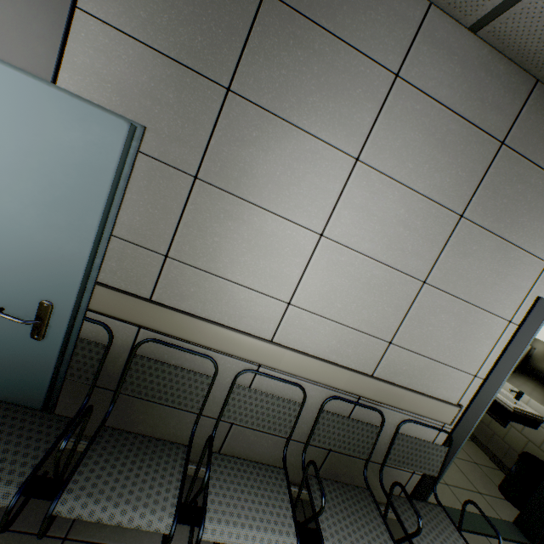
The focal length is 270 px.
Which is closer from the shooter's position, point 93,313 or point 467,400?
point 93,313

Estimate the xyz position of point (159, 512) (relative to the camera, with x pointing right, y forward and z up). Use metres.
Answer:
(-0.53, 1.28, -1.13)

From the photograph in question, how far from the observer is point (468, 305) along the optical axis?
1960mm

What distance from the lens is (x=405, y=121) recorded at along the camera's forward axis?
1.60m

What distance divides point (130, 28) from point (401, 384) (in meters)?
2.74

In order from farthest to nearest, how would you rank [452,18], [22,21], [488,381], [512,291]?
[488,381], [512,291], [452,18], [22,21]

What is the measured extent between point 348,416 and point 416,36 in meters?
2.47

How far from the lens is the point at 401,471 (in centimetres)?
227

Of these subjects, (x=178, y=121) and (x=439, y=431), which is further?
(x=439, y=431)

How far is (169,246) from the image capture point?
1603 millimetres

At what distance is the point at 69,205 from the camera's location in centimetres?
130

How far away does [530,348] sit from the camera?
4.11 m

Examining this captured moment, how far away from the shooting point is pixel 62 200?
129 cm

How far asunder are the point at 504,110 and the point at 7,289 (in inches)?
116

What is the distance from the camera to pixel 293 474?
2137 mm

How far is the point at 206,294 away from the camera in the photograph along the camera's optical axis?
170cm

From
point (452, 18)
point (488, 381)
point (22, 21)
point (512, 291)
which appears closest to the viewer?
point (22, 21)

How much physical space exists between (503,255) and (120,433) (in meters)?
2.71

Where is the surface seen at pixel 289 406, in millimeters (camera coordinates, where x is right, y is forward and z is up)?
(121, 1886, -934)

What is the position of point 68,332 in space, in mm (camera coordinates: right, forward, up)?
(-1088, 1453, -325)

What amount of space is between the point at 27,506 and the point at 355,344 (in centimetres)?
210

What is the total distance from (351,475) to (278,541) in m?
1.07

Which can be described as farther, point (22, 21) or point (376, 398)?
point (376, 398)
